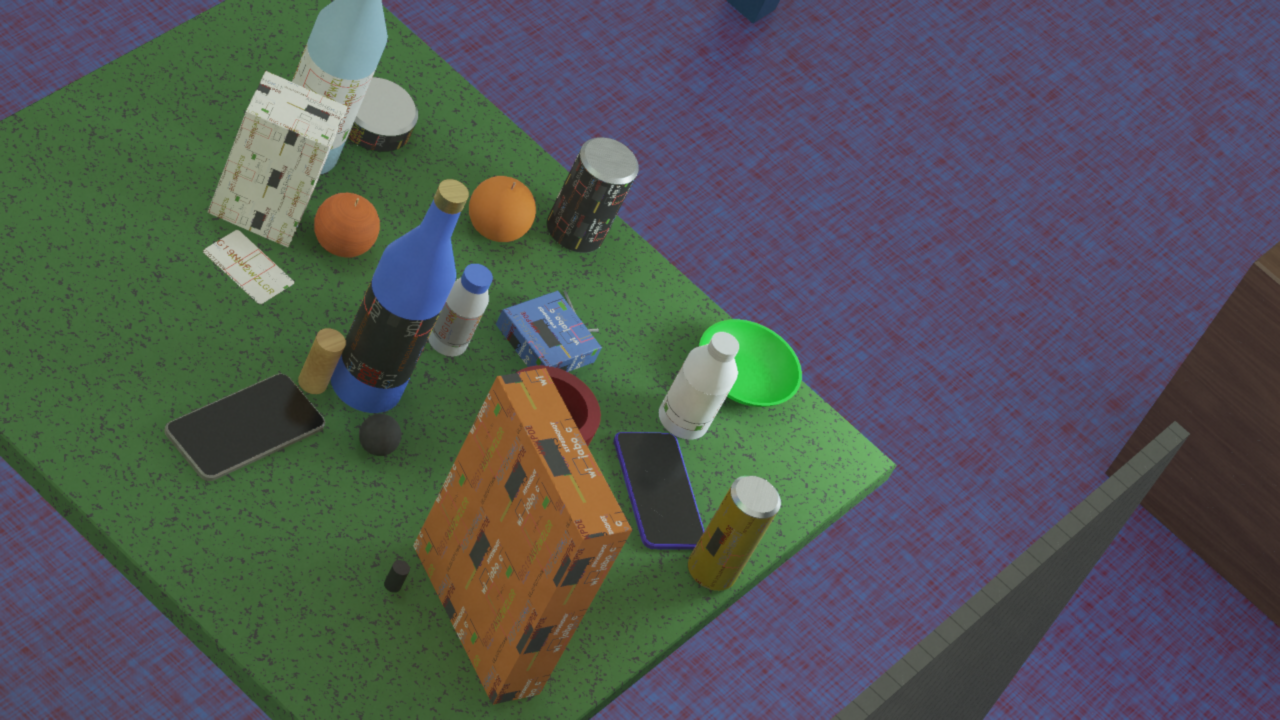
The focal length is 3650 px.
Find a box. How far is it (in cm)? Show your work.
Pixel: (276, 158)
Endpoints: (235, 142), (318, 176)
Apparent size = √((318 - 235)² + (176 - 142)²) = 90 px
True size ≈ 9.2 cm
Depth = focal length · true size / apparent size = 3650 · 9.2 / 90 = 373.1 cm
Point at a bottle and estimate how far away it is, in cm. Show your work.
Pixel: (400, 308)
Endpoints: (372, 279), (440, 310)
Apparent size = √((440 - 372)² + (310 - 279)²) = 75 px
True size ≈ 7.4 cm
Depth = focal length · true size / apparent size = 3650 · 7.4 / 75 = 360.1 cm
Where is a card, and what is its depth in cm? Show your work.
Pixel: (248, 267)
Endpoints: (219, 240), (276, 293)
Apparent size = √((276 - 219)² + (293 - 240)²) = 78 px
True size ≈ 8.4 cm
Depth = focal length · true size / apparent size = 3650 · 8.4 / 78 = 393.1 cm
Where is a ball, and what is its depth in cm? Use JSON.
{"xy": [380, 434], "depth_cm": 364.8}
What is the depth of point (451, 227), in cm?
354.5
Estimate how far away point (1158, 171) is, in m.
5.88
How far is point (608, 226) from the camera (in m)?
3.94
